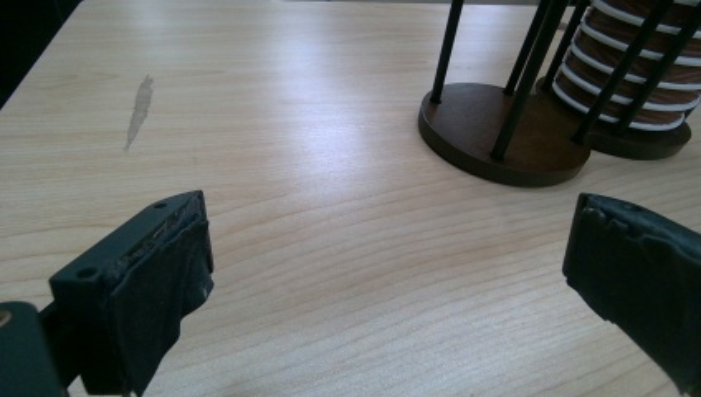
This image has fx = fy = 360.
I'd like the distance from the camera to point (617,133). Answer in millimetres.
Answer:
231 mm.
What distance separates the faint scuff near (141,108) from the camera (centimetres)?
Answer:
22.6 cm.
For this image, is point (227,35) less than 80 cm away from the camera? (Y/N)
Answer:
Y.
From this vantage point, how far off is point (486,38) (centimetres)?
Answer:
39.9 cm.
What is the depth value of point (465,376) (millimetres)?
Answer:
122 mm.
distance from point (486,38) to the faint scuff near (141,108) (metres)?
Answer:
0.355 m.
